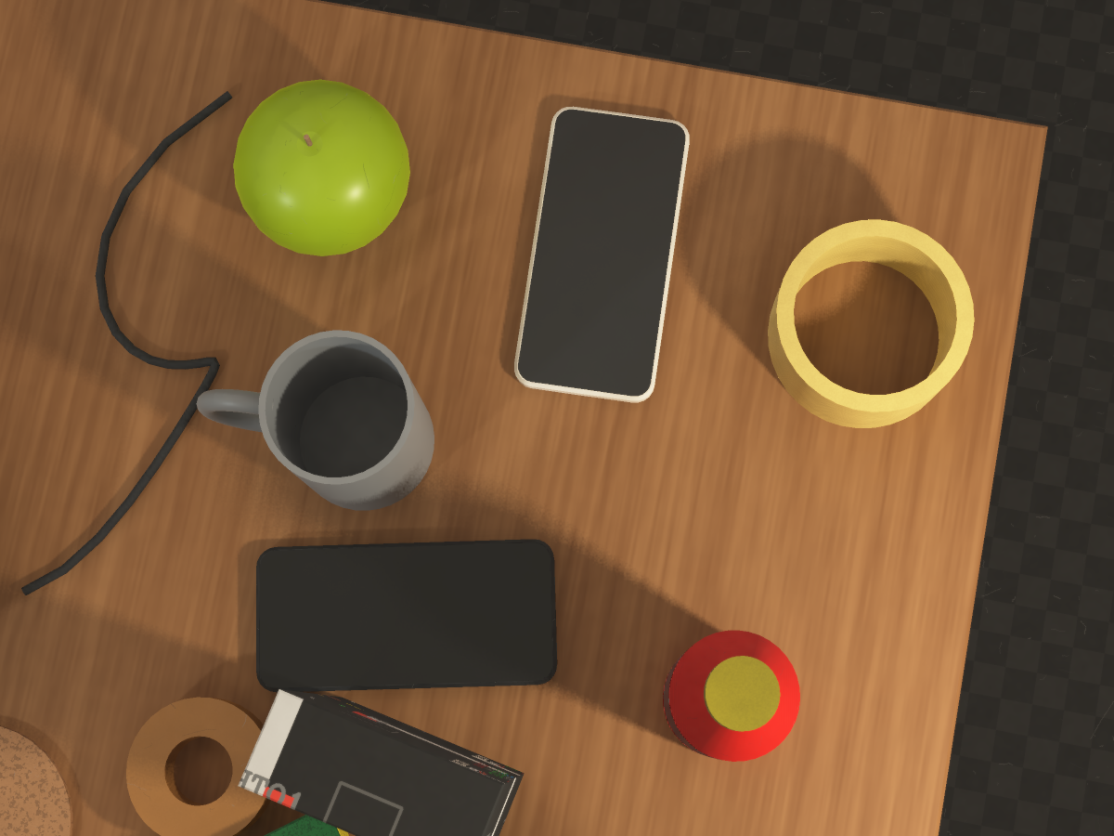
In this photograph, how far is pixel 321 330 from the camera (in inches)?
36.65

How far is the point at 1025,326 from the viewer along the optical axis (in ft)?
5.639

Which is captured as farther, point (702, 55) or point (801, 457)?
point (702, 55)

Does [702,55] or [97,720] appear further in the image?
[702,55]

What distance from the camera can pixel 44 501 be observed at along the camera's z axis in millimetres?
920

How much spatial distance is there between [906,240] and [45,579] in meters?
0.443

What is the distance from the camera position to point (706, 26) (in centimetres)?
177.4

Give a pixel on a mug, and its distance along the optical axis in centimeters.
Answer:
(337, 419), 91.9 centimeters

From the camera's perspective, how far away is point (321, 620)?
89.9 cm

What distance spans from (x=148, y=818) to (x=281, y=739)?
0.186m

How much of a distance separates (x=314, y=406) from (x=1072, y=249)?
1.015m

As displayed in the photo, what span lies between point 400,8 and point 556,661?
1033mm

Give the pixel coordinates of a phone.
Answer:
(406, 616)

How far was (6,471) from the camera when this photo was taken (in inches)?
36.35

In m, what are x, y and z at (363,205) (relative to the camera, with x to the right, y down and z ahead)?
(-0.090, -0.099, 0.876)

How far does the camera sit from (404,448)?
2.711 feet

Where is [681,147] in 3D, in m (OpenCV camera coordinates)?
(0.062, -0.135, 0.933)

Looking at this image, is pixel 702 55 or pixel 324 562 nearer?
pixel 324 562

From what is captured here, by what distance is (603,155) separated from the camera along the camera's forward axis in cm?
93.4
